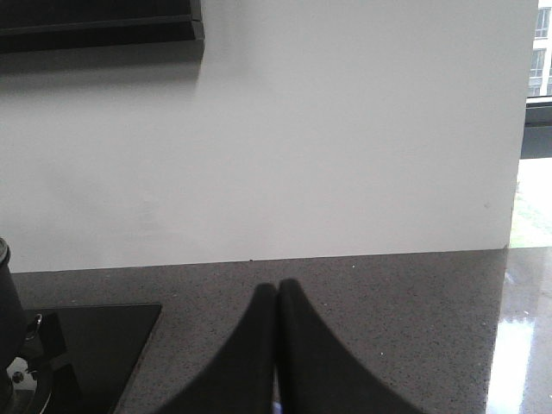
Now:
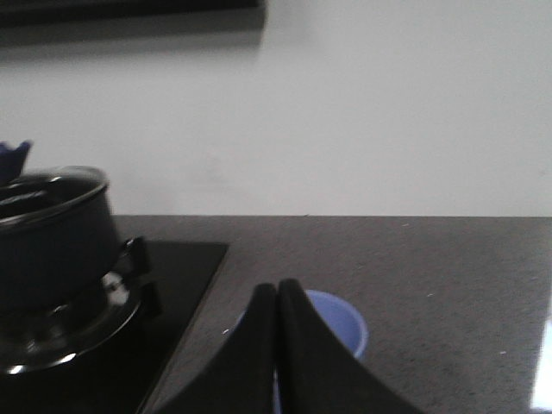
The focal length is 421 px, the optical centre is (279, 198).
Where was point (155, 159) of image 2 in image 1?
[75, 208]
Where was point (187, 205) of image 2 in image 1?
[116, 257]
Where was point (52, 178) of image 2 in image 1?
out of view
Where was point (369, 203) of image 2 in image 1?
[315, 243]
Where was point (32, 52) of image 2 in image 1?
out of view
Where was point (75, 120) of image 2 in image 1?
out of view
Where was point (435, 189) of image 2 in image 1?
[381, 226]
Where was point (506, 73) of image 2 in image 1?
[443, 110]
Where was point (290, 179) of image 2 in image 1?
[230, 223]
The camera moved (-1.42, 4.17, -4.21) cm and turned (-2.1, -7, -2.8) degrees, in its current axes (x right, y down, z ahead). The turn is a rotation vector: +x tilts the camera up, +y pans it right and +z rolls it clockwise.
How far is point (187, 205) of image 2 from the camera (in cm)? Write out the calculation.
In image 1: (116, 257)
Lens distortion: small
Corrected for the turn = (116, 257) rotated by (2.1, 7, 2.8) degrees = (171, 233)
Shift in y = 233 - 205 = 28 px
Pixels from centre = 233 - 198 = 35 px
Depth = (focal length * move down - pixels from centre * move ahead) / shift = (421 * 4.17 - 35 * (-4.21)) / 28 = (1755.57 - (-147.35)) / 28 = 1902.92 / 28 = 68.0 cm
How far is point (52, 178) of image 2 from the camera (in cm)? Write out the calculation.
In image 1: out of view, so can't triangulate
Estimated depth ~ 42.5 cm
